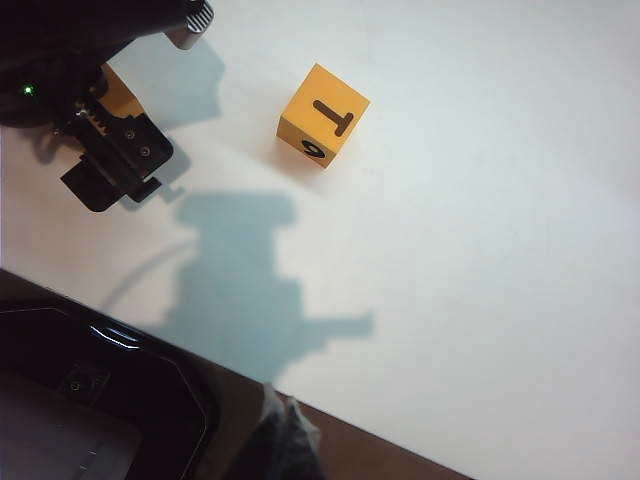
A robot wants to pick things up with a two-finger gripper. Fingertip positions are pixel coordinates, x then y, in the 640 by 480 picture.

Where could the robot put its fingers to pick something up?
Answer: [[282, 95], [356, 146]]

